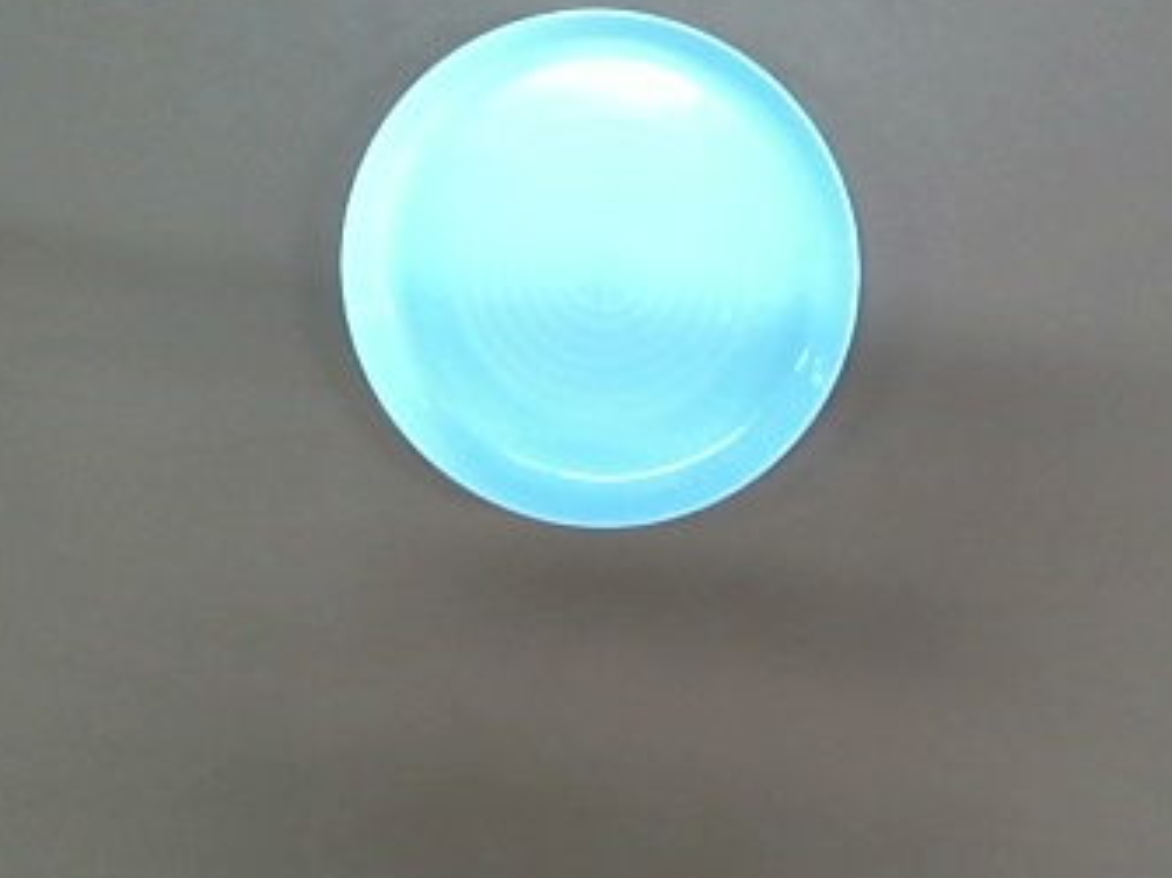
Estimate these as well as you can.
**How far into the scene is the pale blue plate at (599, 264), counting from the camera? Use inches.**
19.7 in

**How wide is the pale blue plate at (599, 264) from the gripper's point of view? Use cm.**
18.7 cm

